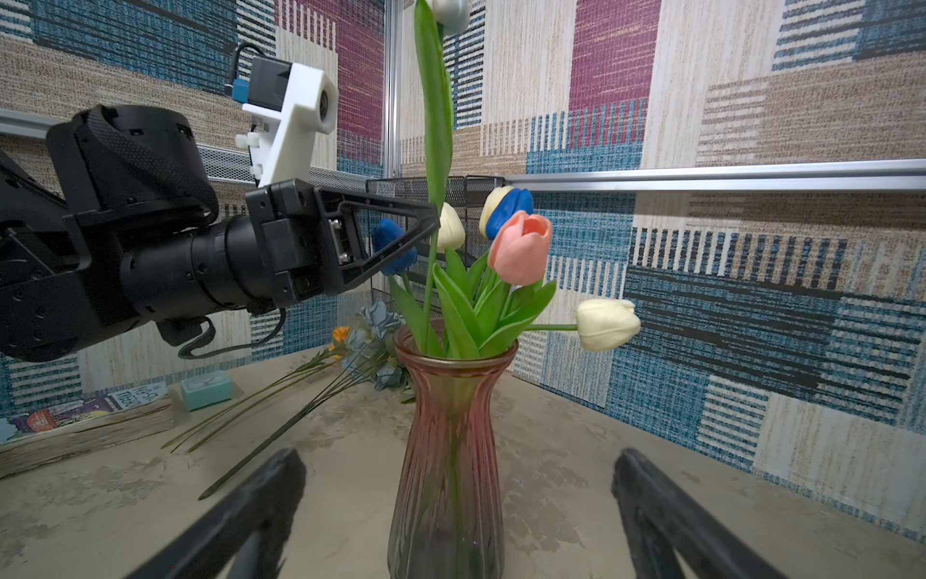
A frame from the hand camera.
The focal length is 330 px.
For my lab report, what is the width of the pink tulip @ 519,252? No need to be exact.
=> 31 mm
Estimate the distance between the camera and the blue tulip @ 519,199.
(A) 239 mm
(B) 135 mm
=> A
depth from camera for the pink tulip @ 519,252
(A) 176 mm
(B) 330 mm
(C) 1167 mm
(D) 621 mm
=> A
